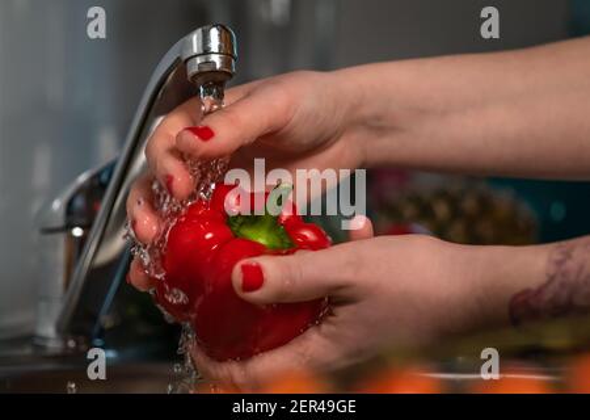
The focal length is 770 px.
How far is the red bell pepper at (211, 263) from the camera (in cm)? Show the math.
Edge pixels: (221, 183), (221, 361)
Physical size ≈ 13.9 cm
Size in the image = 361 - 183 = 178 px
Distance = focal length * physical size / size in the image = 770 * 13.9 / 178 = 60.1 cm
